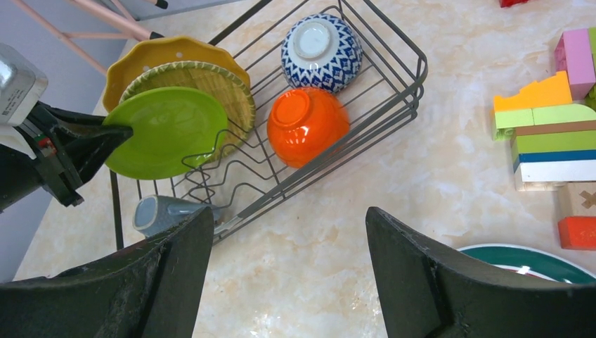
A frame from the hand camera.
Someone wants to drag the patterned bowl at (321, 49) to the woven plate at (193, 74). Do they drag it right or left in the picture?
Left.

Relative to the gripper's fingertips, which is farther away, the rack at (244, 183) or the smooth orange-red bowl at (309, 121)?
The rack.

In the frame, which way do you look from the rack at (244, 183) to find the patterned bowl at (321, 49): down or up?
Up.

